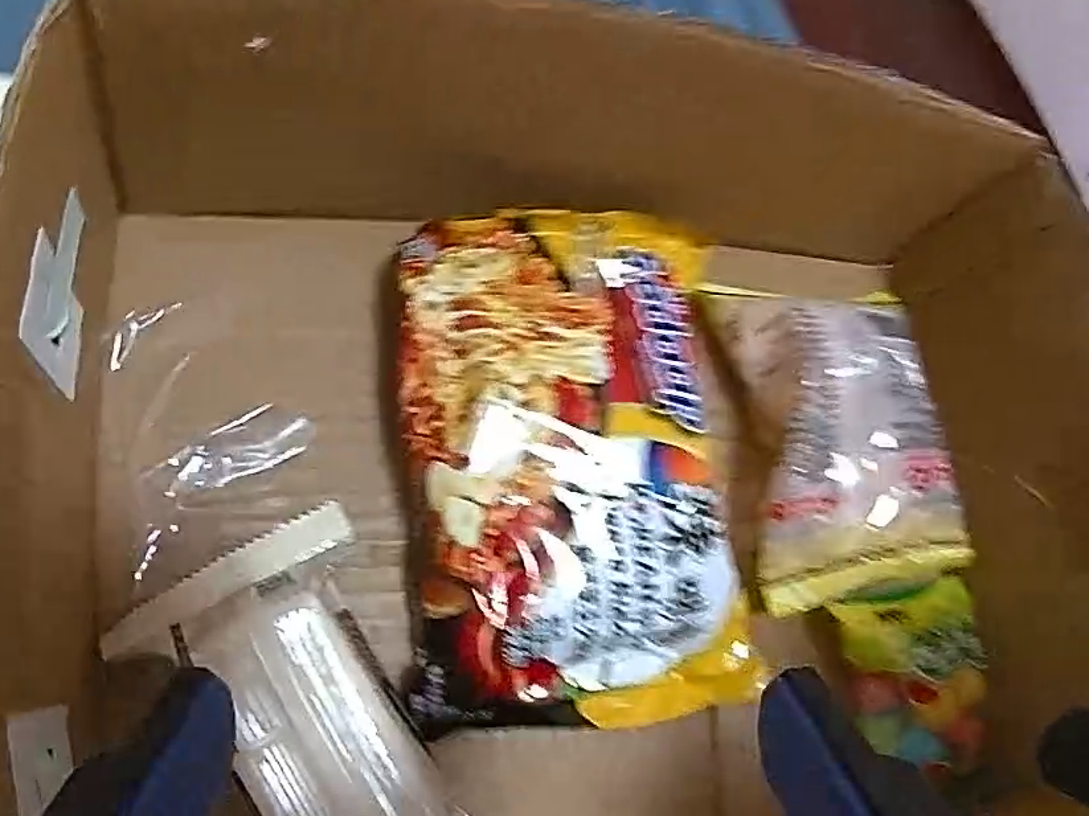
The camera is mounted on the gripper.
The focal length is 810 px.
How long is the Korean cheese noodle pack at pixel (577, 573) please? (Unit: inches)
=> 6.4 in
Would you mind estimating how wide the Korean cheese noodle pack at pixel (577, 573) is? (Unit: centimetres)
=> 9.3 cm
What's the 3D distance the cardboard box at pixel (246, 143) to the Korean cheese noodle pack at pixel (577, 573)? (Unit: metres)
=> 0.160 m
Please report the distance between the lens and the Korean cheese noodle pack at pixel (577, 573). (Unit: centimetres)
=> 23.2 cm
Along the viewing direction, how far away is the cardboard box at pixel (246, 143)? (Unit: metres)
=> 0.219 m
